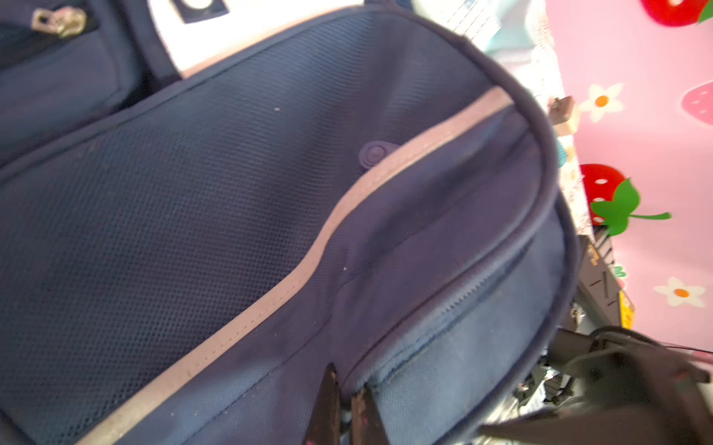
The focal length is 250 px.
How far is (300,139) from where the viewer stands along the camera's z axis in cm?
11.3

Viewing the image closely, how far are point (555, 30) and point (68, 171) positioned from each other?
71.6 centimetres

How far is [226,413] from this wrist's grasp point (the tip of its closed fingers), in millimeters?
63

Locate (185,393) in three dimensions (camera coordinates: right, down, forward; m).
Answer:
(-0.072, 0.067, 0.111)

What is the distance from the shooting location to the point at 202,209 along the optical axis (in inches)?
4.18

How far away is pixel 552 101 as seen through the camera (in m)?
0.437

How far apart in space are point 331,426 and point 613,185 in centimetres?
71.0

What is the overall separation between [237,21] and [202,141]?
0.054 metres

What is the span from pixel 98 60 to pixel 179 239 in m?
0.067

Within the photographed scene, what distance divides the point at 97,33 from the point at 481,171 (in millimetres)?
140

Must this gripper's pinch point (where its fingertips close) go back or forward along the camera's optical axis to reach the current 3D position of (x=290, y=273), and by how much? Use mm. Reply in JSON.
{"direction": "forward", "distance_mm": 31}

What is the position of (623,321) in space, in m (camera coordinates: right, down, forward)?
(0.552, 0.162, 0.495)

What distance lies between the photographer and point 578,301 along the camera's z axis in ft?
1.461

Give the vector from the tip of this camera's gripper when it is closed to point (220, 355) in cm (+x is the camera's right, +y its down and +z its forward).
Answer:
(-5.7, 0.2, 2.1)

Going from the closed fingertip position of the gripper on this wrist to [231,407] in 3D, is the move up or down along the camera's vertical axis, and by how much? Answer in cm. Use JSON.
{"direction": "down", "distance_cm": 2.4}

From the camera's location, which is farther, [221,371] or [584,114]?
[584,114]

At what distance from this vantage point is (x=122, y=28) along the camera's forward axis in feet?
0.316

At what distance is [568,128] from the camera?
42.4 cm

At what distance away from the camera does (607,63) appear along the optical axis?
44.3 cm

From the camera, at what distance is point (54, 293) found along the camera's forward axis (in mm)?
94

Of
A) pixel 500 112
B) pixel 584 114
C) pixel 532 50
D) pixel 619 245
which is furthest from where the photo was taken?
pixel 619 245

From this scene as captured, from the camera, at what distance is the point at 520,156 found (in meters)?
0.067

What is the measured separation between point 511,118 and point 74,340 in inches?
6.75

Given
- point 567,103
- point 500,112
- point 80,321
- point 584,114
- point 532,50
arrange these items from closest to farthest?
point 500,112, point 80,321, point 532,50, point 567,103, point 584,114

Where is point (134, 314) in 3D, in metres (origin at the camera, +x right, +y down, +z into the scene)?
(-0.089, 0.031, 0.104)

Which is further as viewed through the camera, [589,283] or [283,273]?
[589,283]

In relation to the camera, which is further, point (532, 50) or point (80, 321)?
point (532, 50)
